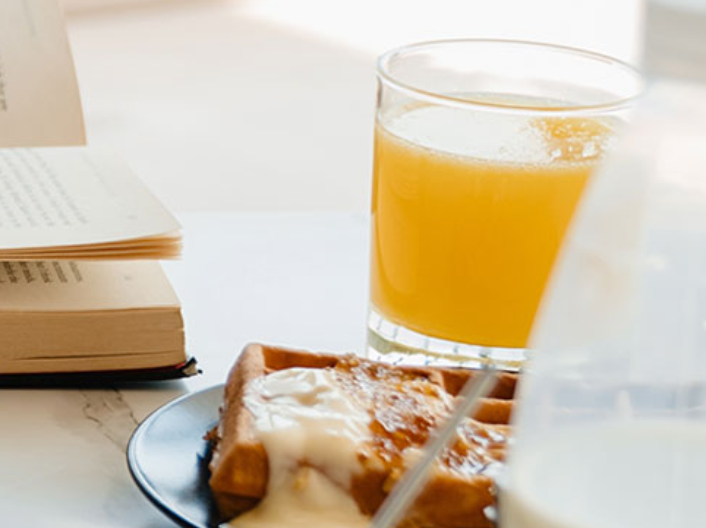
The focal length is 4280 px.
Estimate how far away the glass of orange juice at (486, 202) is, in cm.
124.6
